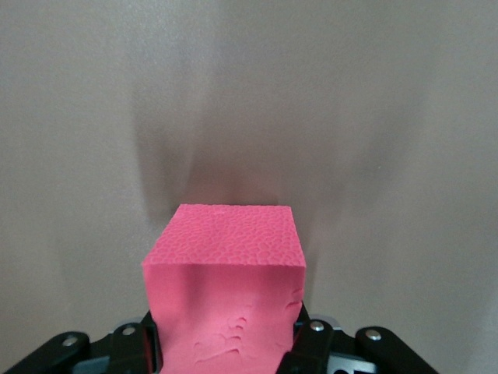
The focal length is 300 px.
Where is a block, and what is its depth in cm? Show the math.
Location: (226, 266)
Edges: (145, 289), (303, 289)
Size in pixels = 303 - 145 = 158 px
Real size: about 6.0 cm
Depth = focal length * real size / size in pixels = 300 * 6.0 / 158 = 11.4 cm
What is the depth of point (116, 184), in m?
0.157
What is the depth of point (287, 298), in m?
0.115
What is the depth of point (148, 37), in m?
0.136
